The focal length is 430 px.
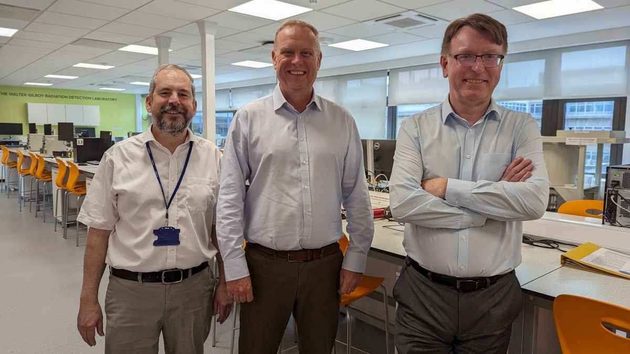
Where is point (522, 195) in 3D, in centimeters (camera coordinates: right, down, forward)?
(68, 6, 142)

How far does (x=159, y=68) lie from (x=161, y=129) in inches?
10.4

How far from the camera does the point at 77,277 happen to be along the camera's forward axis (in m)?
4.14

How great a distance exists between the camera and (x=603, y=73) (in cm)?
614

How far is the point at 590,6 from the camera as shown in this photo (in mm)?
4836

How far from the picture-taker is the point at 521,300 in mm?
1484

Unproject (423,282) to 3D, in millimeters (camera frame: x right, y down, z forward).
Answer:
(378, 368, 1488)

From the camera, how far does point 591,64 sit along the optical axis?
6.28 meters

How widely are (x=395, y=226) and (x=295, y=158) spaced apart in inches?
49.3

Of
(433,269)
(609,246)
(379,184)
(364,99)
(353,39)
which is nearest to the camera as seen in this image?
(433,269)

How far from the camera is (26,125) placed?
13883mm

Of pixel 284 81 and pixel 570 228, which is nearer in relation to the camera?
pixel 284 81

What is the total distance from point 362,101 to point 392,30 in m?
3.52

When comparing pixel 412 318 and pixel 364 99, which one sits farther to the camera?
pixel 364 99

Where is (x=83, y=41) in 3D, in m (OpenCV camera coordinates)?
(-3.77, -2.22, 6.99)

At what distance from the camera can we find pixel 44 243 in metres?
5.34

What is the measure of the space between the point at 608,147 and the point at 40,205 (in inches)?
379

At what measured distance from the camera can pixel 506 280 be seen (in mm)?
1455

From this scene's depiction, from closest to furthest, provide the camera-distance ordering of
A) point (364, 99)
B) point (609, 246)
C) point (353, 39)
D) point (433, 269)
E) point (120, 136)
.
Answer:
1. point (433, 269)
2. point (609, 246)
3. point (353, 39)
4. point (364, 99)
5. point (120, 136)

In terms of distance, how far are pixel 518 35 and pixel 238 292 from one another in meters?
6.38

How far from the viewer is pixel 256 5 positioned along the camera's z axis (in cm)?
502

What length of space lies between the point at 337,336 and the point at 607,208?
1835 mm

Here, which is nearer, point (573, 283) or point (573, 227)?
point (573, 283)
